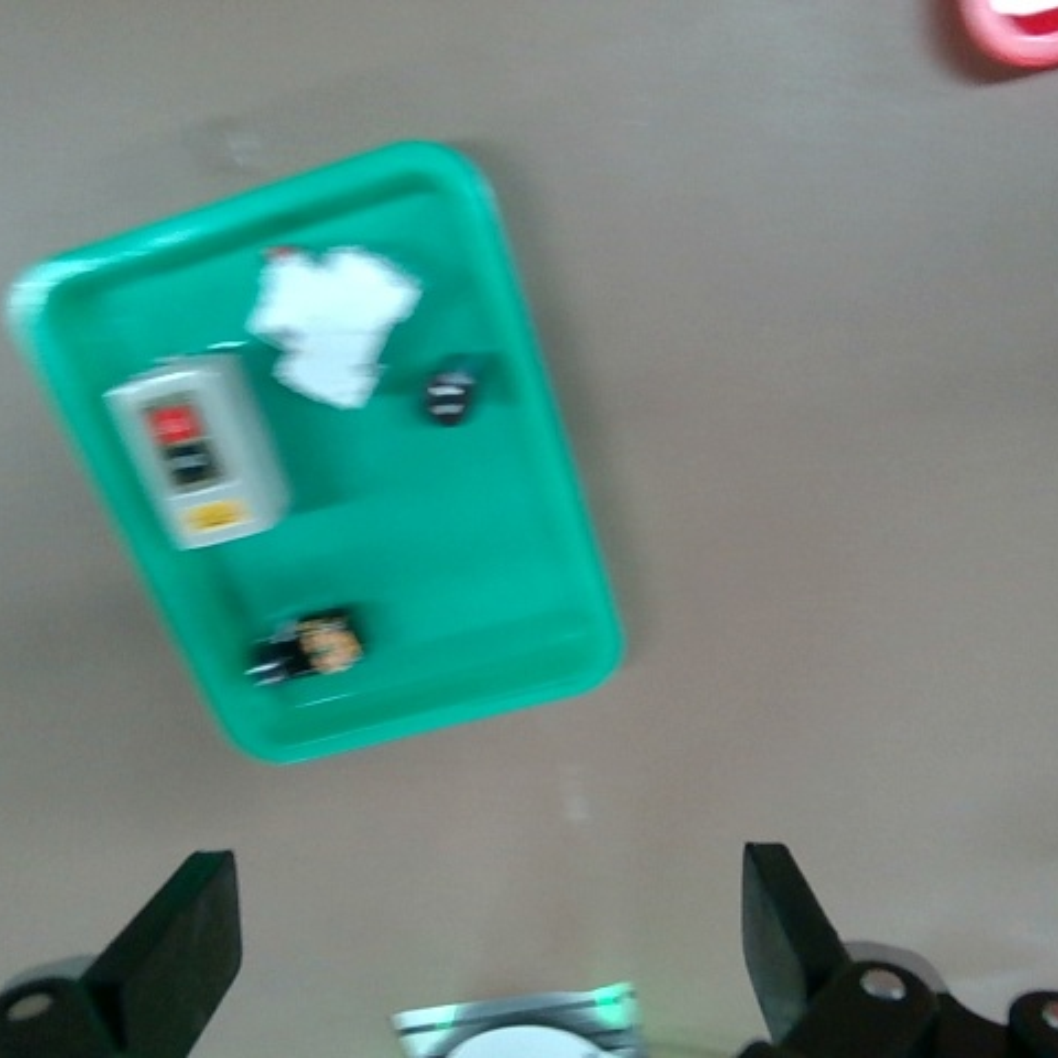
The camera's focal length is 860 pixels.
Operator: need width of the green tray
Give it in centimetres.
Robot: 26.2 centimeters
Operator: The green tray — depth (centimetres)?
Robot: 52.8 centimeters
